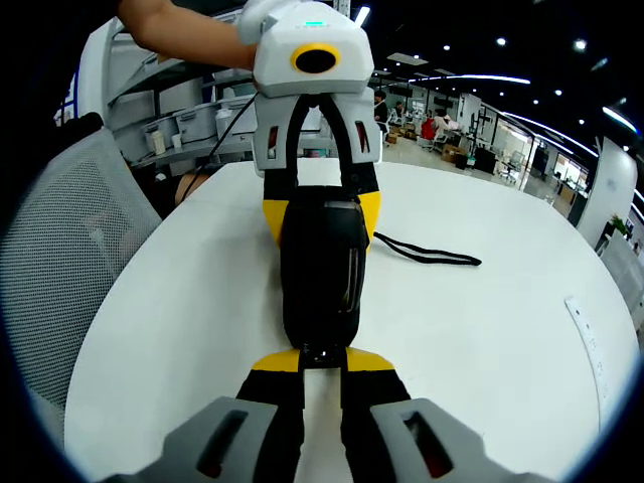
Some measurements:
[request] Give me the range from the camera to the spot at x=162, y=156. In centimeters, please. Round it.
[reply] ~85 cm
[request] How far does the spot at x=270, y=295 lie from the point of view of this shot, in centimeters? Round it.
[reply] ~16 cm
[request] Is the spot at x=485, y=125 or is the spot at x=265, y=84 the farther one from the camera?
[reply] the spot at x=485, y=125
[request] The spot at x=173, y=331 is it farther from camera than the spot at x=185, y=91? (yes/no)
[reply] no
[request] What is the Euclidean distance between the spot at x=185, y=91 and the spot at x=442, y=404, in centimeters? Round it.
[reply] ~270 cm
